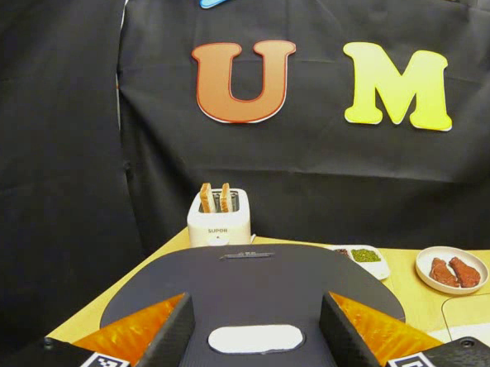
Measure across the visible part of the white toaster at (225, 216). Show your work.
Real size ≈ 11.1 cm
Edge pixels: (187, 220), (248, 215)
Size in the image = √((248 - 187)² + (220 - 215)²) = 61 px
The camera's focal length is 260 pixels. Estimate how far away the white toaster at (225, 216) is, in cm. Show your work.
Depth = focal length × real size / size in the image = 260 × 11.1 / 61 = 47.3 cm
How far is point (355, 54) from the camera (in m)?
0.652
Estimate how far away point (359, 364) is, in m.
0.076
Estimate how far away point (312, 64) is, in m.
0.678
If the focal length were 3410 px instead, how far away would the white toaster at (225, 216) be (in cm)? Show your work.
Depth = focal length × real size / size in the image = 3410 × 11.1 / 61 = 620.5 cm
